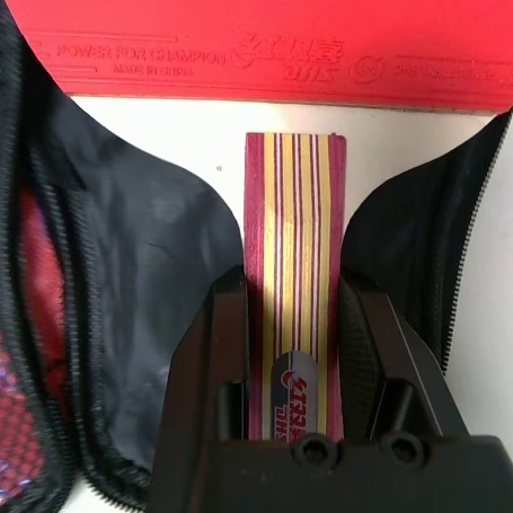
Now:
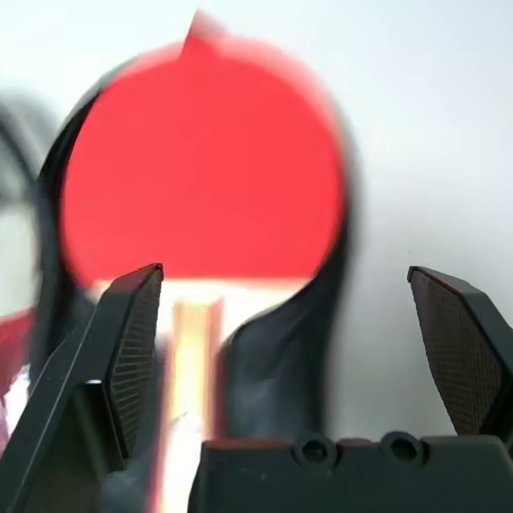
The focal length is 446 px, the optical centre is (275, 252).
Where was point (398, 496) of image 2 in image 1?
on the gripper
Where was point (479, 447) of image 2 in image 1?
on the gripper
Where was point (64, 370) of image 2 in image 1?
on the gripper
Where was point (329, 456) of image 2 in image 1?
on the gripper
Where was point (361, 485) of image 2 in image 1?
on the gripper
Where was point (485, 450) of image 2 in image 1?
on the gripper
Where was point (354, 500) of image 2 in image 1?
on the gripper
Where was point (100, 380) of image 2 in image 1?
on the gripper
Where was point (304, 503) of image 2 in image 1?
on the gripper
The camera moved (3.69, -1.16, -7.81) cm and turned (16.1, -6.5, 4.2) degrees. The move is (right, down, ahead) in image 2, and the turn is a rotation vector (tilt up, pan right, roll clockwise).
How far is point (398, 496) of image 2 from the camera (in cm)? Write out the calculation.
Same point in image 1: it moves with the camera, so can't triangulate
Depth by eye ≈ 5.6 cm
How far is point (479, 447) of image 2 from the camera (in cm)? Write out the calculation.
Same point in image 1: it moves with the camera, so can't triangulate
Depth by eye ≈ 6.2 cm
